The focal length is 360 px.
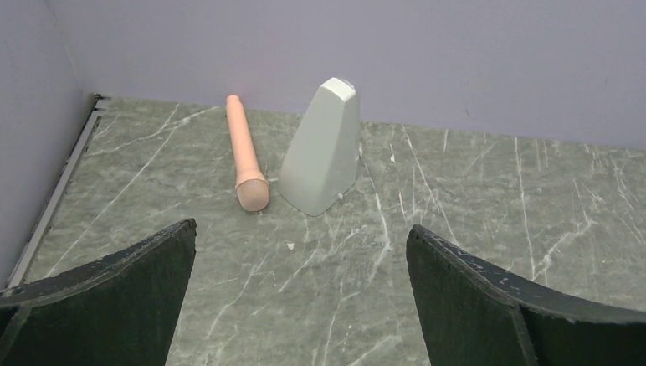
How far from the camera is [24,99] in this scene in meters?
0.467

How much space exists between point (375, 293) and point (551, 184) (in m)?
0.426

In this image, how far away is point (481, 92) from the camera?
2.146 feet

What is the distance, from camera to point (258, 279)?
0.481 metres

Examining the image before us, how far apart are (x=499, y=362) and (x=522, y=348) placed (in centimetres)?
1.0

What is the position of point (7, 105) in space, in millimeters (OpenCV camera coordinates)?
(-392, -97, 436)

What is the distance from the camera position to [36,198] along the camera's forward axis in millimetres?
498

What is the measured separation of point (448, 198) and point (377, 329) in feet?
0.866

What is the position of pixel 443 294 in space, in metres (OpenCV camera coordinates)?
(0.035, 0.033, 0.106)

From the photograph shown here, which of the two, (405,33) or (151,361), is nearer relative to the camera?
(151,361)

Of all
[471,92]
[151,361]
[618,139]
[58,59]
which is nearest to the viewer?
[151,361]

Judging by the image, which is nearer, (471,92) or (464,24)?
(464,24)

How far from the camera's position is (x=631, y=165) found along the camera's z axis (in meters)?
0.750

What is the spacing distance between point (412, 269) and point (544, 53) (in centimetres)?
60.9

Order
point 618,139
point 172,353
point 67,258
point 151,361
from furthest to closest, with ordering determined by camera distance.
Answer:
1. point 618,139
2. point 67,258
3. point 172,353
4. point 151,361

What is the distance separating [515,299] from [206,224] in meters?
0.488

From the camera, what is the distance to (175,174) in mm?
554

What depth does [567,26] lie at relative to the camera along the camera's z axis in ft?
1.826

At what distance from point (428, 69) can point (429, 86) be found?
0.036m

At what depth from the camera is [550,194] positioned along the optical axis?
66.2 cm

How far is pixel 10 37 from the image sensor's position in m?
0.438

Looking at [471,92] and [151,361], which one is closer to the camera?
[151,361]

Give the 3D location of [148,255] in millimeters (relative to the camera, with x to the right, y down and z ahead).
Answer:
(-52, 22, 106)
